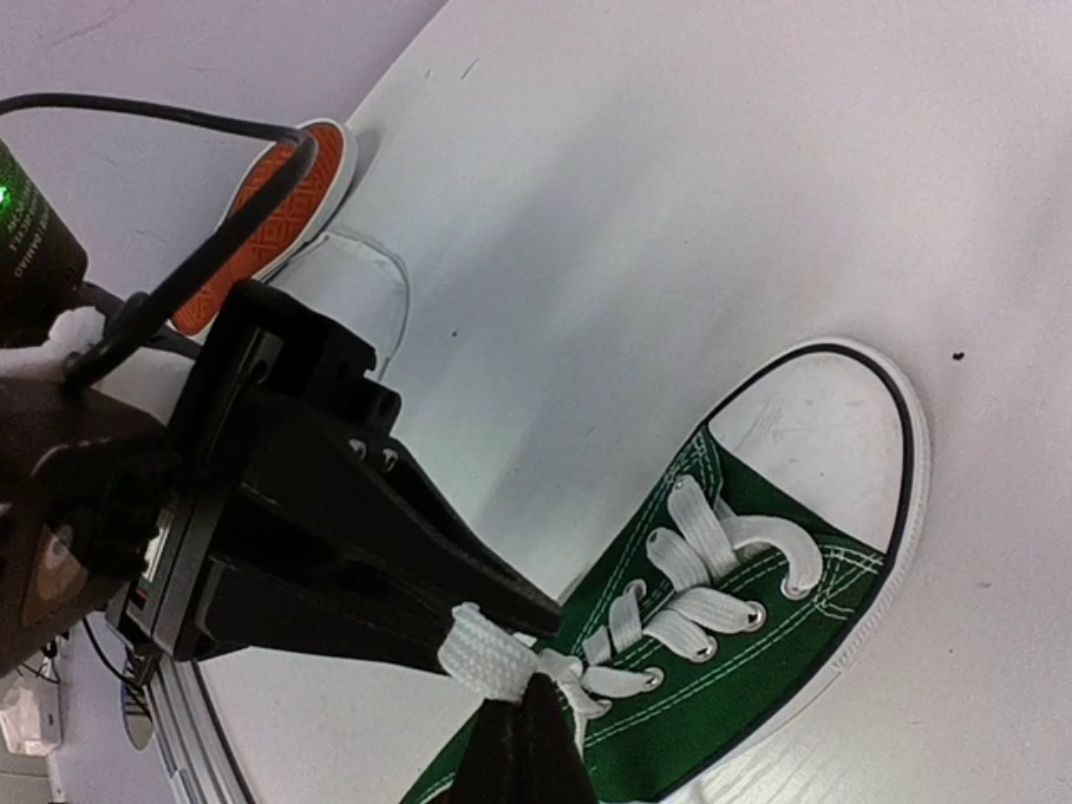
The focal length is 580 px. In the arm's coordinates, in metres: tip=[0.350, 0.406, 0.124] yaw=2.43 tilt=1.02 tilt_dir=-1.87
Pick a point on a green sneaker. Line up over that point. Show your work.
Green sneaker: pixel (761, 560)
Where the gripper would land: (675, 670)
Offset right in the image ≈ 0.027 m
Offset up in the image ≈ 0.030 m
Image right, in the arm's axes = (cos(yaw), sin(yaw)) = (cos(2.43), sin(2.43)) = (-0.757, 0.653)
Image up, in the arm's axes = (-sin(yaw), cos(yaw)) = (-0.653, -0.757)
Move = offset right · image right + offset up · image up = 0.027 · (-0.757, 0.653) + 0.030 · (-0.653, -0.757) = (-0.040, -0.005) m
Goal = tip + move = (0.350, 0.406) + (-0.040, -0.005) = (0.310, 0.401) m
Length of the move = √((-0.040)² + (-0.005)²) = 0.040 m
Lined up before the move (within 0.02 m)? 0.040 ≥ 0.02, so no
